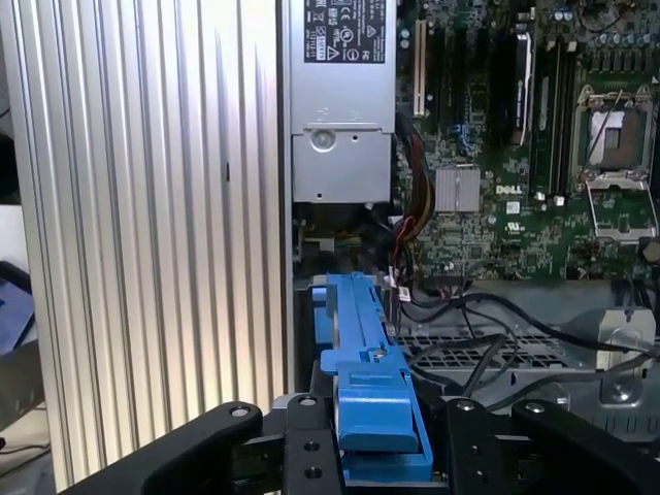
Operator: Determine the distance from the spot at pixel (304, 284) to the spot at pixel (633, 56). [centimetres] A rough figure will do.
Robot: 39
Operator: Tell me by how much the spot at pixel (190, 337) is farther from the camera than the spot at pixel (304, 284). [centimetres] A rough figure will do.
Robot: 18
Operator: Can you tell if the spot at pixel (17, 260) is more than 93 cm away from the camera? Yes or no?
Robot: No
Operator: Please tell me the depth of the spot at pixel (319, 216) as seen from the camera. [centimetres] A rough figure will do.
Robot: 33
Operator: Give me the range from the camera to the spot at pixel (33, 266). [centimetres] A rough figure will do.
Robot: 47
